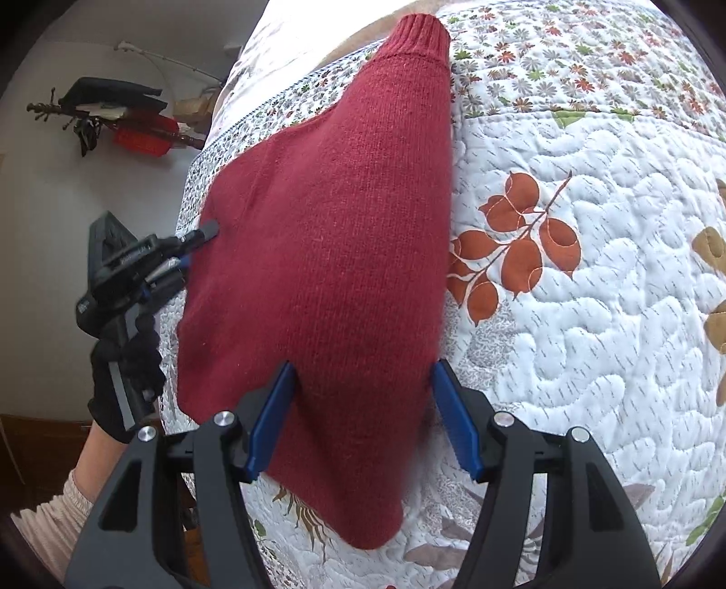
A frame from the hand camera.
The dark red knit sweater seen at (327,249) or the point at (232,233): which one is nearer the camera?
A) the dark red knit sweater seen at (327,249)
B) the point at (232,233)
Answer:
A) the dark red knit sweater seen at (327,249)
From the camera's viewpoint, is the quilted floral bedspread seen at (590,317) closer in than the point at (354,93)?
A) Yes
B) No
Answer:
A) Yes
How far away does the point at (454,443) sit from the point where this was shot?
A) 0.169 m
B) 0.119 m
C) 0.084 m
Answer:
C) 0.084 m
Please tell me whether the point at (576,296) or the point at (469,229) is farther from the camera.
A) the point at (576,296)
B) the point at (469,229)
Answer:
B) the point at (469,229)
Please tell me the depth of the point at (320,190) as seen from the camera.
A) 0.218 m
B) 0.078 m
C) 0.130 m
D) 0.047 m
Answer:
C) 0.130 m
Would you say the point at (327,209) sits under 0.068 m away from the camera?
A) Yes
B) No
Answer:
B) No
